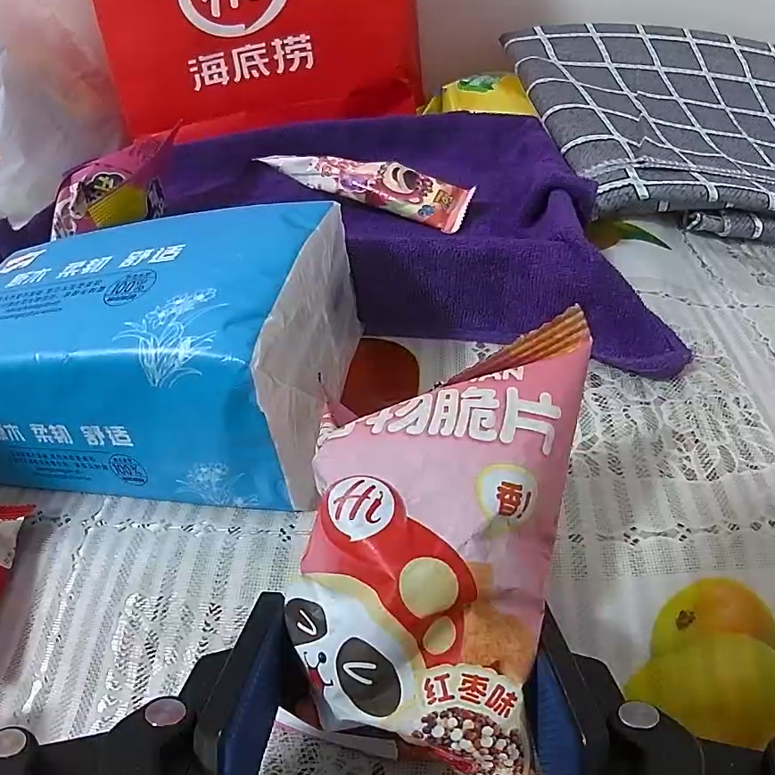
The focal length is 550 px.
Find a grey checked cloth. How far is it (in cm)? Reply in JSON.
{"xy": [760, 141], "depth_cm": 27.8}
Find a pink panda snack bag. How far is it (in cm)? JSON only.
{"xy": [418, 592], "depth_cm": 8.9}
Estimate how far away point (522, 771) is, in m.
0.087
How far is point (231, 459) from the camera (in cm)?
13.9
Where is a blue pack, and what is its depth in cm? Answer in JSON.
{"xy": [176, 354], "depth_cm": 11.7}
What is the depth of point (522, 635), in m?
0.093
